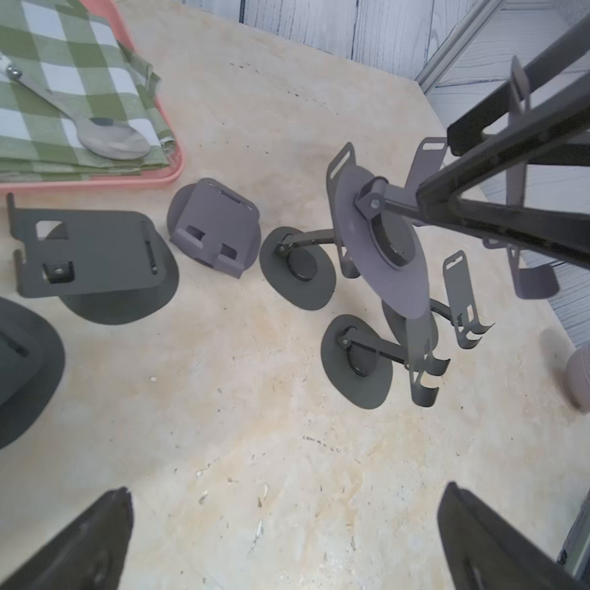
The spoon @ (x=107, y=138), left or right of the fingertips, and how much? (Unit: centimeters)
Looks like 12.6 centimeters to the left.

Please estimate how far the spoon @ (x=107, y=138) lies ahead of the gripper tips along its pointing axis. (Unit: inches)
Close to 8.3 inches.

